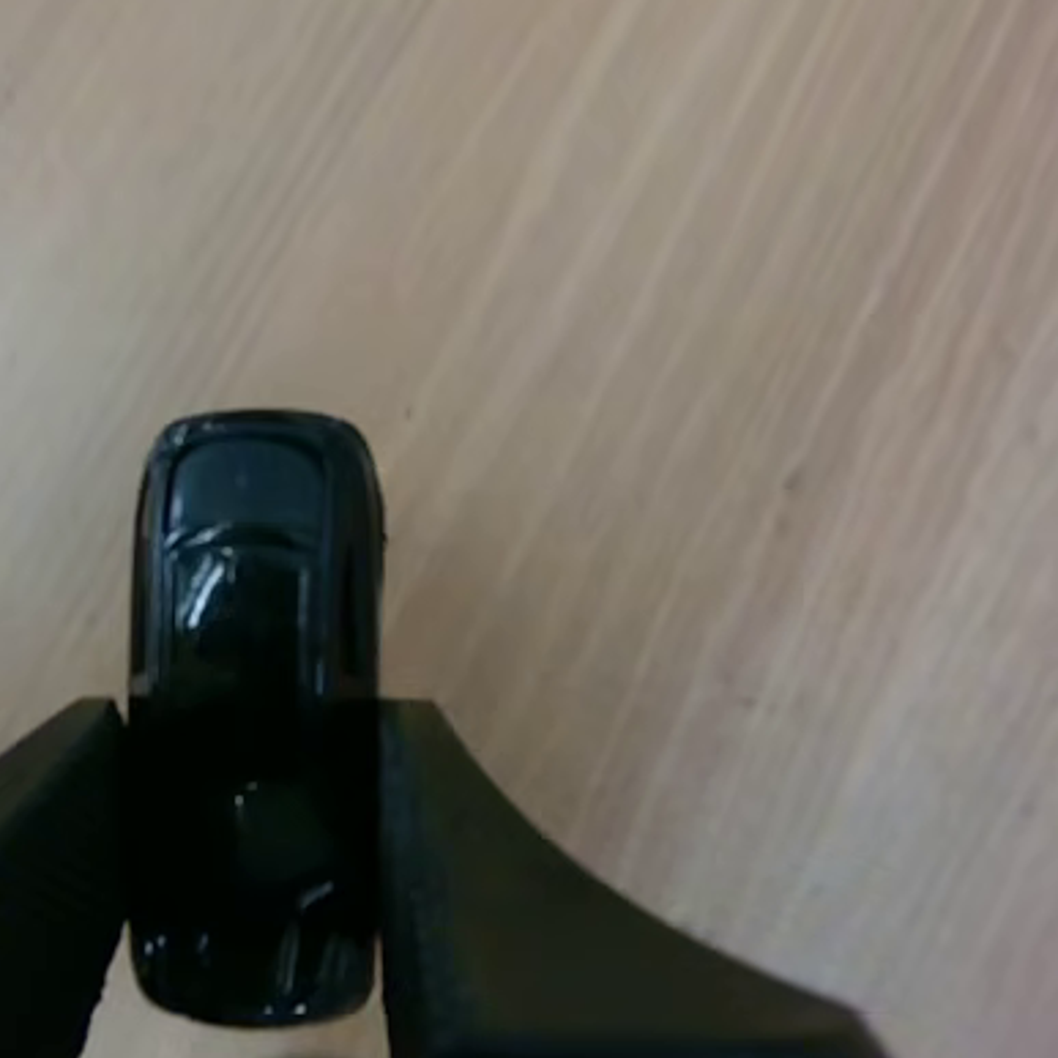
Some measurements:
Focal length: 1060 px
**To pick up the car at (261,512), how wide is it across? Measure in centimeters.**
Around 3 centimeters

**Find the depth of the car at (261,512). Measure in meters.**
Around 0.12 meters

